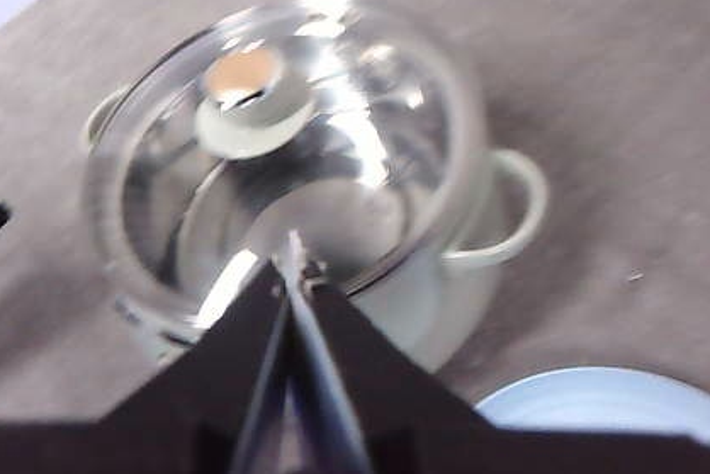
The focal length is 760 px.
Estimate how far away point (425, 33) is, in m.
0.461
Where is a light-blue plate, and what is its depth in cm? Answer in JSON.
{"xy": [593, 398], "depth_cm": 41.6}
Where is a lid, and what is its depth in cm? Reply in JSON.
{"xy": [367, 106], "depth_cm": 51.5}
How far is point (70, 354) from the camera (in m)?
0.551
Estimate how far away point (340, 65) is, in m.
0.507
